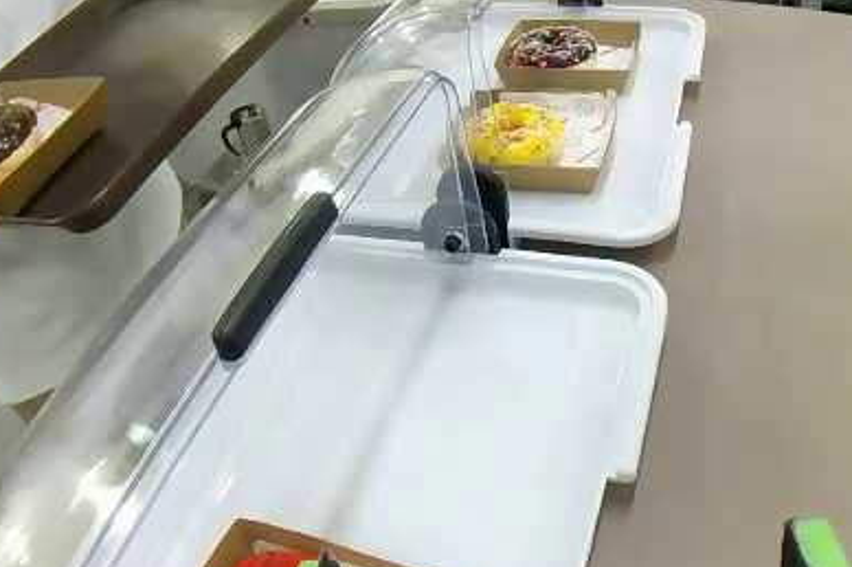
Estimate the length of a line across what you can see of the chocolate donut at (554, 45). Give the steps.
Actual size ≈ 8.8 cm
Edge pixels: (512, 46), (596, 46)
Size in pixels = 596 - 512 = 84 px
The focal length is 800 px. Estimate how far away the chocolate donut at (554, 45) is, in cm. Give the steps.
Depth = focal length · actual size / size in pixels = 800 · 8.8 / 84 = 83.8 cm
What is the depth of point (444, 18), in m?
0.51
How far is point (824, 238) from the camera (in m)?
0.60
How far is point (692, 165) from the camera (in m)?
0.69
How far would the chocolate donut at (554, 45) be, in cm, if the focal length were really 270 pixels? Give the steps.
Depth = focal length · actual size / size in pixels = 270 · 8.8 / 84 = 28.3 cm
